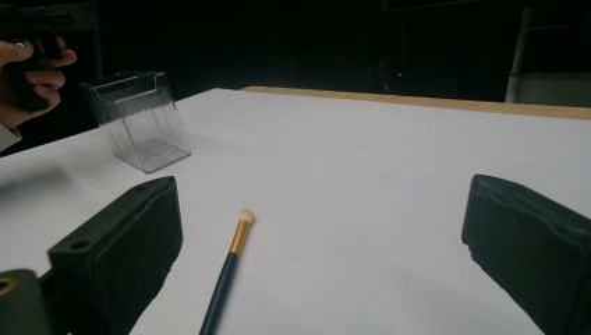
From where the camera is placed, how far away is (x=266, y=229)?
224 millimetres

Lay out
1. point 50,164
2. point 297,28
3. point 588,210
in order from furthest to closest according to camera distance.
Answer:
point 297,28
point 50,164
point 588,210

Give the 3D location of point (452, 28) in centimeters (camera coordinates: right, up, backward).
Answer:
(81.8, 72.0, -156.3)

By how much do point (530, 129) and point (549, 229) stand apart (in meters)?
0.31

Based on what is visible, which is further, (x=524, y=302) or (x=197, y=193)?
(x=197, y=193)

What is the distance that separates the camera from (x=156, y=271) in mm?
76

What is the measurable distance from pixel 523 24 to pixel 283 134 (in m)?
1.45

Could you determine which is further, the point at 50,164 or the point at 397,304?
the point at 50,164

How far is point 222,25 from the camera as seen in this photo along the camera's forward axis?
4.631 feet

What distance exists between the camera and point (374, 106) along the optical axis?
1.422ft

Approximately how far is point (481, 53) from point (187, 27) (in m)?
1.38

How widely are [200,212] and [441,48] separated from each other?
1794 mm

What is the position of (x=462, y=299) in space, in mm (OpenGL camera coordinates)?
(83, -66, -149)

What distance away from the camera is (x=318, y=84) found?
1.67 m

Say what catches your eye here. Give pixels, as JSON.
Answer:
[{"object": "clear plastic organizer", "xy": [138, 117]}]

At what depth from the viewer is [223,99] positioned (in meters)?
0.61

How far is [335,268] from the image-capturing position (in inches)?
7.11

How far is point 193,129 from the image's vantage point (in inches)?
18.29
